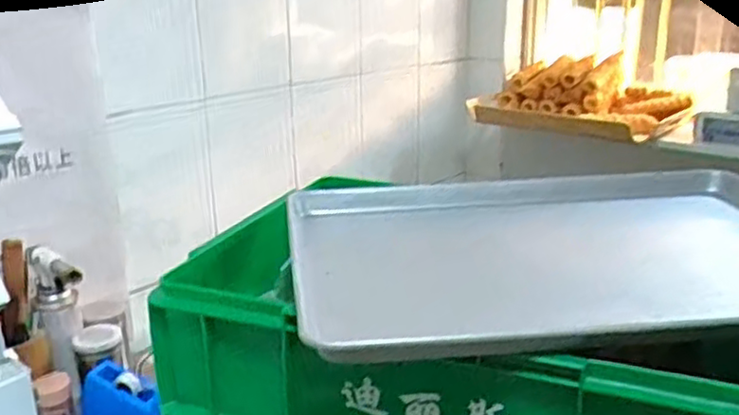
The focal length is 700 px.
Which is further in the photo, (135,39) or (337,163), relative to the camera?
(337,163)

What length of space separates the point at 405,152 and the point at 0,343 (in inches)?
39.36

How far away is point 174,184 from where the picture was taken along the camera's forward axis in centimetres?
117.7

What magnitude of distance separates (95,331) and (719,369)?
0.819 metres

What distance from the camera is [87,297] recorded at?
108.5cm

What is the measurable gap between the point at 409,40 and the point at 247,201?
0.558m

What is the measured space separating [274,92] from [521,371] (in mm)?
842

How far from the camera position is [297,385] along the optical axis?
2.156 ft

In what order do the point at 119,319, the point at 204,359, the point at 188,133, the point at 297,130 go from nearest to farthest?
the point at 204,359 < the point at 119,319 < the point at 188,133 < the point at 297,130

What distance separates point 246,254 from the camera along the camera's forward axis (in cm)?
84.6

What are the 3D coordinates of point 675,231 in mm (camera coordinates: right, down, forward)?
(467, 37, 1065)

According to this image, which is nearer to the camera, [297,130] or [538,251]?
[538,251]

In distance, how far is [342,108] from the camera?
4.668 feet

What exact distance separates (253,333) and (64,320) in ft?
1.584

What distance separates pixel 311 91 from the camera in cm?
135.0

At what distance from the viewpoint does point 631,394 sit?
1.739ft

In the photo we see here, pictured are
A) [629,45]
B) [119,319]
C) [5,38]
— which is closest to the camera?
[5,38]

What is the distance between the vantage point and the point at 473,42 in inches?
65.05

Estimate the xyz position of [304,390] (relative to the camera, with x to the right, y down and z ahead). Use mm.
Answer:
(-62, 174, 663)

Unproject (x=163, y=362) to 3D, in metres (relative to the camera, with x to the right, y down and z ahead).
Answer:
(-0.209, 0.157, 0.710)

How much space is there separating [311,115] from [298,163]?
0.322 feet

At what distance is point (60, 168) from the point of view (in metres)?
1.032

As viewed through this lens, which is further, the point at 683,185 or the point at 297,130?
the point at 297,130
